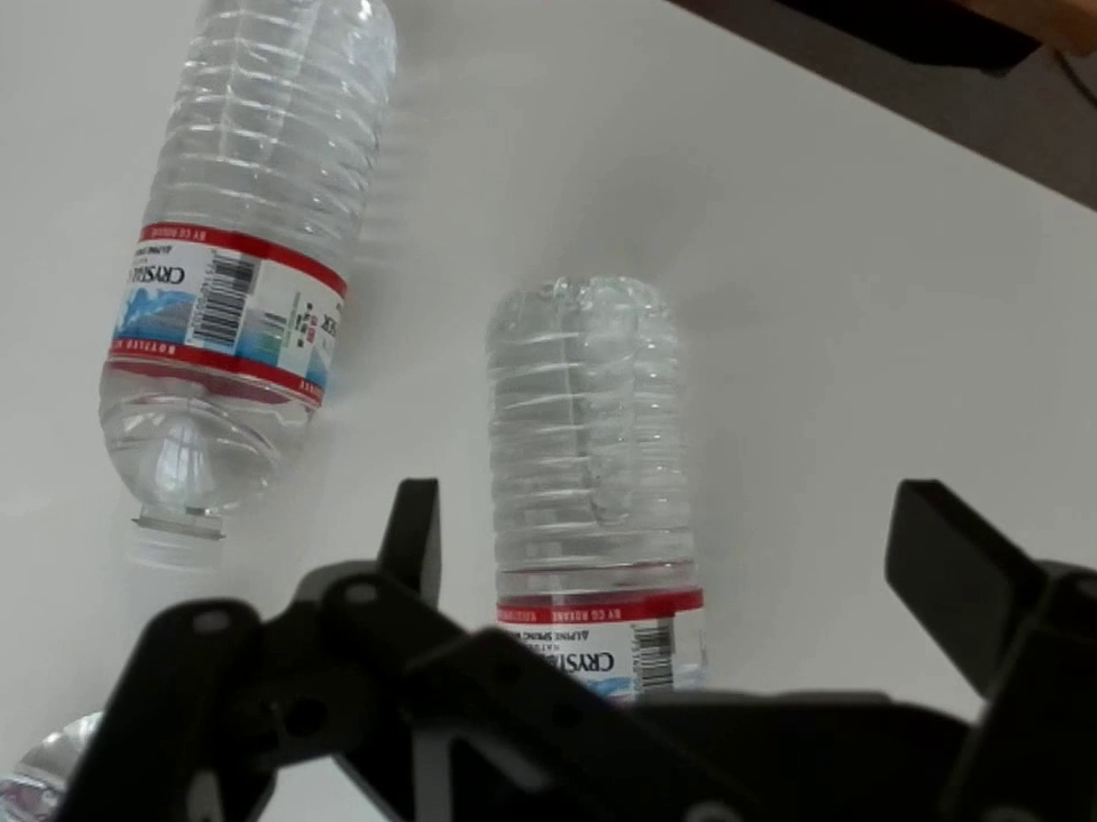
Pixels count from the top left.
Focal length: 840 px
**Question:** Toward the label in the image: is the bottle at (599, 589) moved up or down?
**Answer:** up

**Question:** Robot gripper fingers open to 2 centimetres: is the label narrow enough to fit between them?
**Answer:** No

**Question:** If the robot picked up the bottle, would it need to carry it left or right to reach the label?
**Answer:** left

